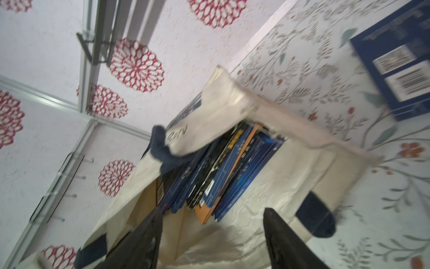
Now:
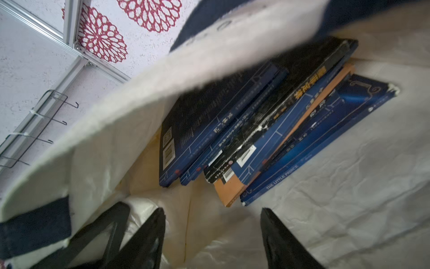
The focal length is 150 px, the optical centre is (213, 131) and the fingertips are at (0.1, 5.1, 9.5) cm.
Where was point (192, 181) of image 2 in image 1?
[180, 209]
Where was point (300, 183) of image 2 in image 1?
[246, 201]
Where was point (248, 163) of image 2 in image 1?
[210, 192]
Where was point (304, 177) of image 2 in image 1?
[248, 196]
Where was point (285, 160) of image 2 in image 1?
[237, 185]
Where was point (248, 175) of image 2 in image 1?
[210, 201]
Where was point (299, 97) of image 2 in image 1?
[232, 147]
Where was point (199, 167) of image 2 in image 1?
[182, 199]
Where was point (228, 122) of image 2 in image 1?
[193, 167]
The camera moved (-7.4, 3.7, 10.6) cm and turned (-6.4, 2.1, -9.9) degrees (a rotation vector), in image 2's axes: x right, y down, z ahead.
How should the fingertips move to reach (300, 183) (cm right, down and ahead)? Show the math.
Same point in image 1: (246, 201)
Lens distortion: small
With the camera's turn undone = (246, 201) rotated by (6.4, -2.1, 9.9) degrees = (228, 185)
Disparity in x = 228 - 300 = -72 px
Pixels from centre = 228 - 213 = 15 px
Depth = (focal length × move right - pixels from centre × move ahead) / disparity = (150 × (-7.4) - 15 × 10.6) / (-72) = (-1110 - 159) / (-72) = -1269 / (-72) = 17.6 cm
Right of the camera ≈ 10.2 cm
Down from the camera ≈ 5.6 cm
Offset = (right, down, depth) - fingertips = (10.2, 5.6, 17.6) - (0.1, 5.1, 9.5) = (10.1, 0.5, 8.1) cm
Would the fingertips close on that exact spot? no
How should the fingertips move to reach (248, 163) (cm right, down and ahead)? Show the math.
Same point in image 1: (210, 192)
Lens distortion: small
With the camera's turn undone = (210, 192) rotated by (6.4, -2.1, 9.9) degrees = (196, 172)
Disparity in x = 196 - 248 = -52 px
Pixels from centre = 196 - 213 = -17 px
Depth = (focal length × move right - pixels from centre × move ahead) / disparity = (150 × (-7.4) - (-17) × 10.6) / (-52) = (-1110 - (-180.2)) / (-52) = -929.8 / (-52) = 17.9 cm
Right of the camera ≈ 4.2 cm
Down from the camera ≈ 3.5 cm
Offset = (right, down, depth) - fingertips = (4.2, 3.5, 17.9) - (0.1, 5.1, 9.5) = (4.1, -1.6, 8.4) cm
Would the fingertips close on that exact spot? no
